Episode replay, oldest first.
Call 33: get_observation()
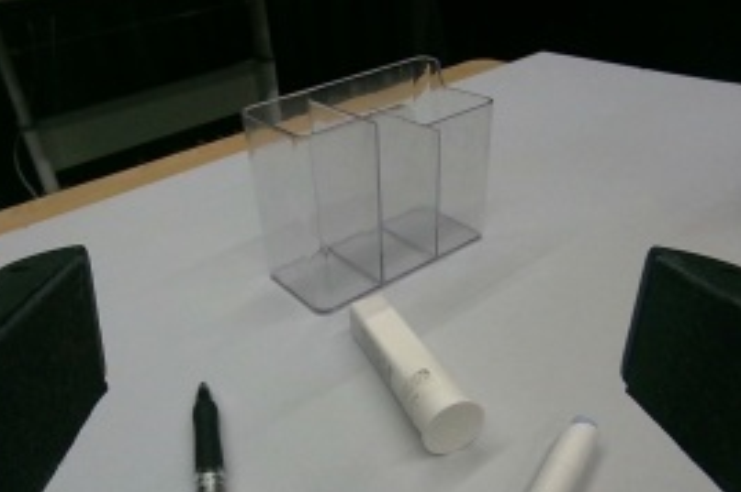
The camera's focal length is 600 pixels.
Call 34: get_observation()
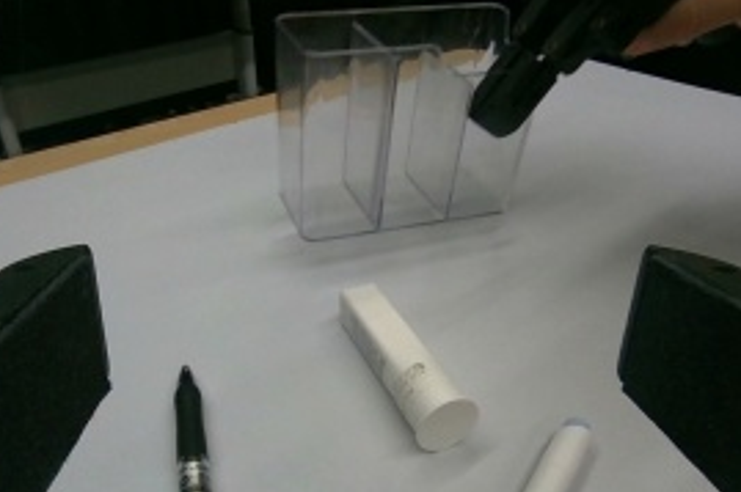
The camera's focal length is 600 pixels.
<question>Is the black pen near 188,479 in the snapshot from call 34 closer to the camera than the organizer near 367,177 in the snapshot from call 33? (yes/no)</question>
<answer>yes</answer>
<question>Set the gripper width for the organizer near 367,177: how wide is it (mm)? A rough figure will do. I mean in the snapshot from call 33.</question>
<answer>135 millimetres</answer>
